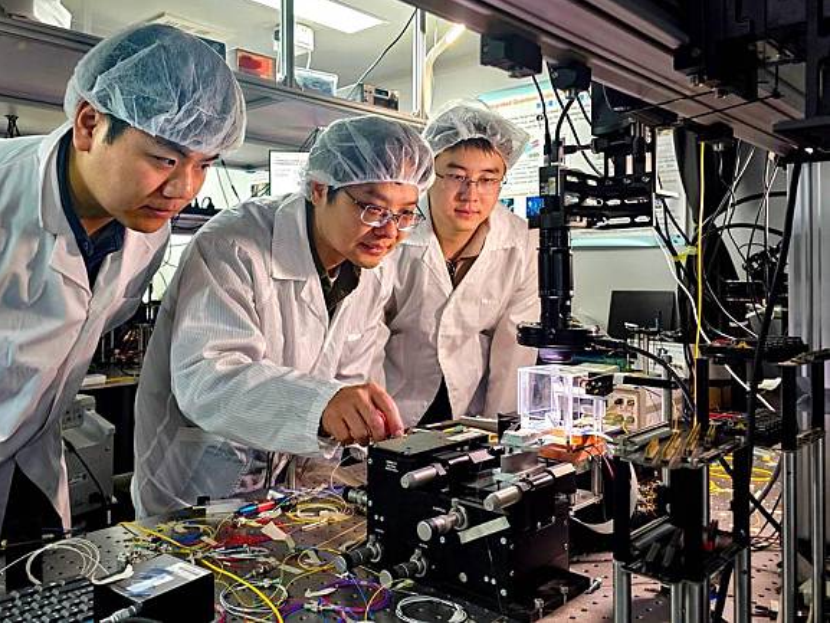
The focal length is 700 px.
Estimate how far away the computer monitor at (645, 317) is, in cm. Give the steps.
Opposite edges: (608, 314), (676, 314)
Actual size ≈ 31.4 cm
Size in pixels = 676 − 608 = 68 px
Depth = focal length × actual size ÷ size in pixels = 700 × 31.4 ÷ 68 = 323.2 cm
